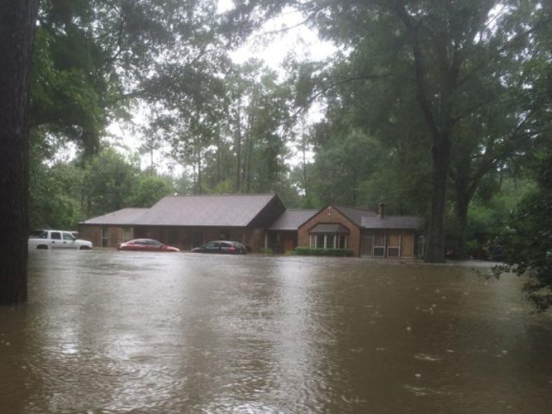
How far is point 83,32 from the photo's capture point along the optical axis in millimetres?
17557

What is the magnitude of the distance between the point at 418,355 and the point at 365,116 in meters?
24.0

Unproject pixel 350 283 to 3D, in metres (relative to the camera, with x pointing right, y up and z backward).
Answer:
(1.87, -1.92, -12.90)

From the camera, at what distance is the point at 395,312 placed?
25.7 ft

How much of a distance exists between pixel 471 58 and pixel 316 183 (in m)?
37.1

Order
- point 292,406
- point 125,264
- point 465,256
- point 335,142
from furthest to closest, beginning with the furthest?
point 335,142, point 465,256, point 125,264, point 292,406

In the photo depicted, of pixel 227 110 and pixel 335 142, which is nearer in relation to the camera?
pixel 227 110

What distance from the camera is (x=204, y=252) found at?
43.2 meters

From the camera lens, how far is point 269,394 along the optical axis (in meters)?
3.66

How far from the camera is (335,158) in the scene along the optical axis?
57.1 m

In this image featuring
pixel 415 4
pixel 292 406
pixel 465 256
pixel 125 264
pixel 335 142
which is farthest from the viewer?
pixel 335 142

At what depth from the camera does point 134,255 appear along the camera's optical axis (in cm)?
2883

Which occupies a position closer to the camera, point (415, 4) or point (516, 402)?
point (516, 402)

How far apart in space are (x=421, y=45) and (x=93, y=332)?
23.6 m

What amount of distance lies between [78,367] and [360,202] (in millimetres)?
56151

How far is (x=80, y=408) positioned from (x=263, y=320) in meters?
3.78

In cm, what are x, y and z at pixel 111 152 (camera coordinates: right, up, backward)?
(-1943, 646, -6113)

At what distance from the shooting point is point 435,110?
26026 millimetres

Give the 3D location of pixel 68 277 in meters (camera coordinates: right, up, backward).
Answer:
(-5.13, -1.73, -12.73)

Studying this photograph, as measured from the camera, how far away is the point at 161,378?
13.0ft

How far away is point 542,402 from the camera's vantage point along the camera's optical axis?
3654 mm

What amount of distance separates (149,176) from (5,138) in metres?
60.9

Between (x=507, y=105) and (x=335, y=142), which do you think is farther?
(x=335, y=142)
